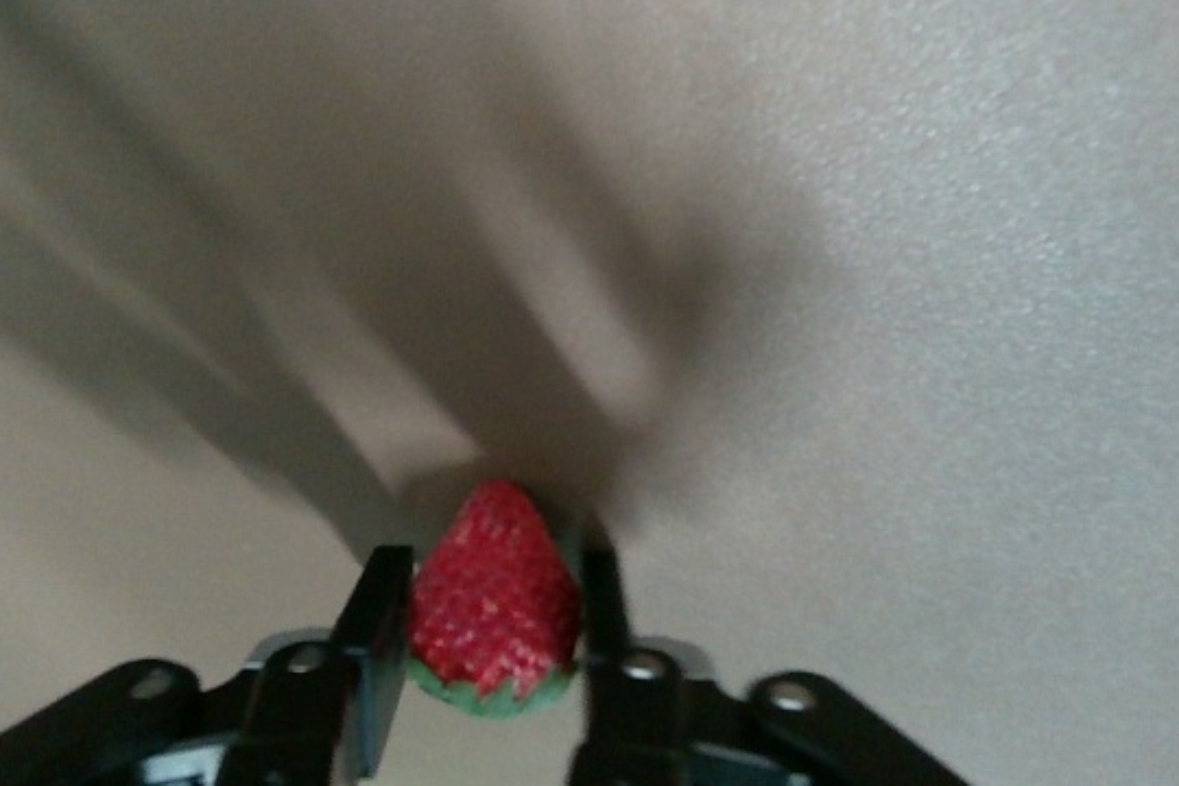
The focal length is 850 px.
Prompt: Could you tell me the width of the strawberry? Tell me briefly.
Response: Best guess: 0.028 m.

